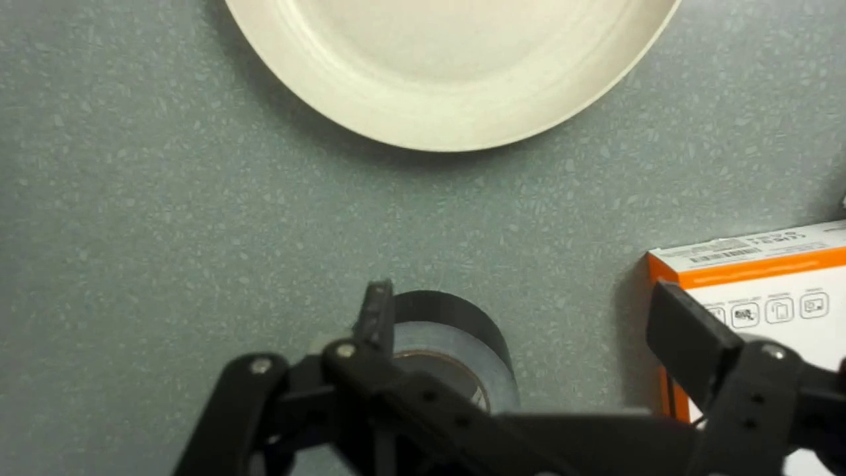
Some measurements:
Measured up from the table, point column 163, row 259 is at 0.0 in.
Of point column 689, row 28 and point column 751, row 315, point column 751, row 315 is higher.
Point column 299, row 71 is 1.0 in above the table.
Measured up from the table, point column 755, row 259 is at 1.6 in.
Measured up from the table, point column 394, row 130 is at 1.1 in.
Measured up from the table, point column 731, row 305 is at 1.8 in.
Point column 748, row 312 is 1.8 in above the table.
